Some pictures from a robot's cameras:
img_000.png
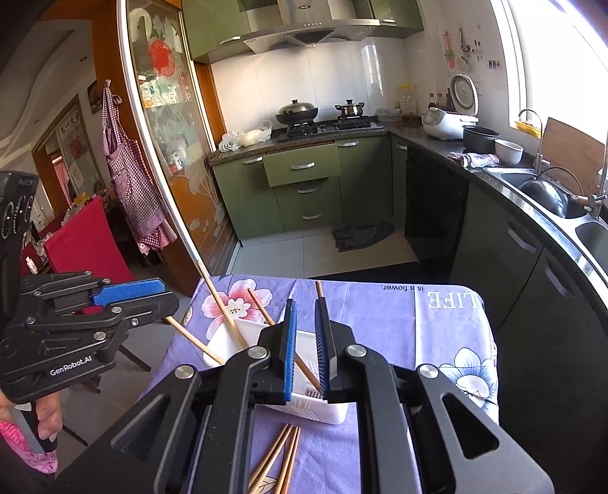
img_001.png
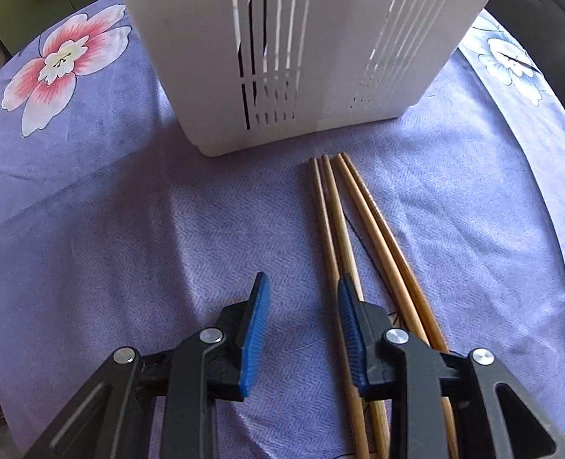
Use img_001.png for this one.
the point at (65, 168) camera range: 5.9 inches
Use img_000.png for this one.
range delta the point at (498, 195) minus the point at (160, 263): -59.3 inches
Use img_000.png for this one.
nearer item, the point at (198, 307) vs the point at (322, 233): the point at (198, 307)
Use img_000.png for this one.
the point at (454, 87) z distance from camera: 36.7 inches
